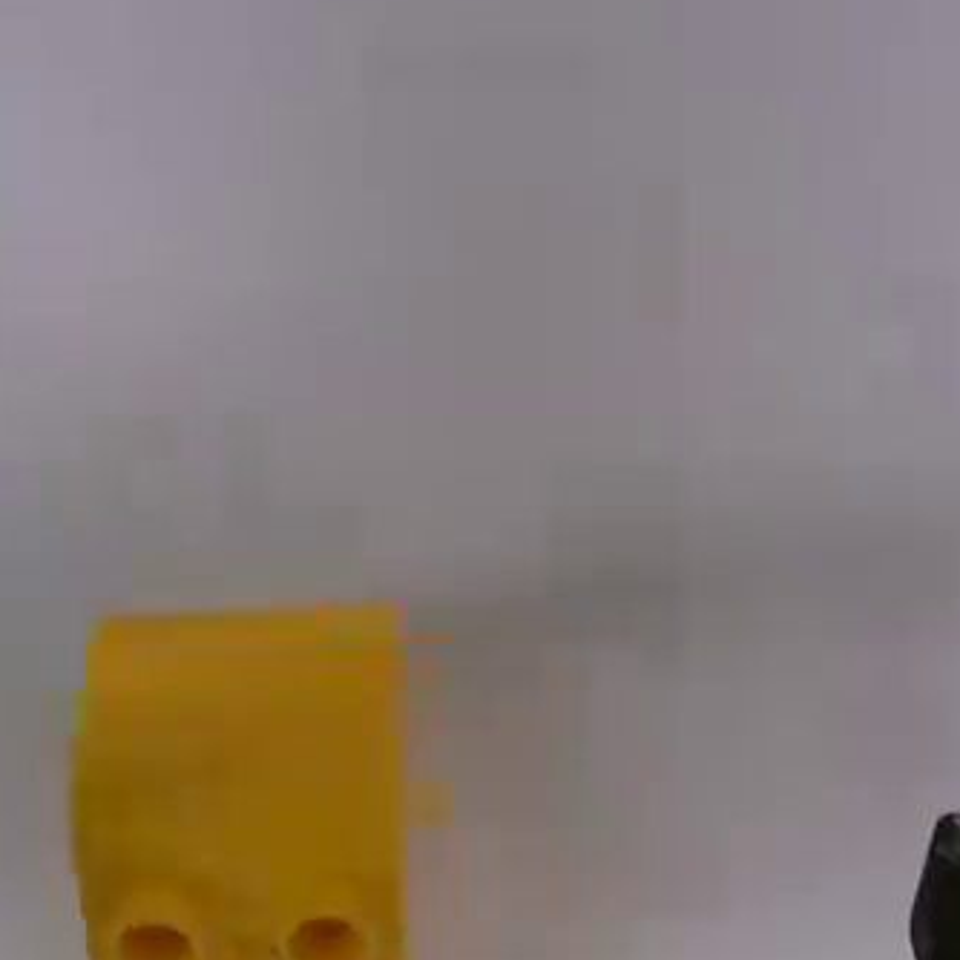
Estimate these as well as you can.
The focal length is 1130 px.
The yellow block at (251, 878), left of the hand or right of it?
Left
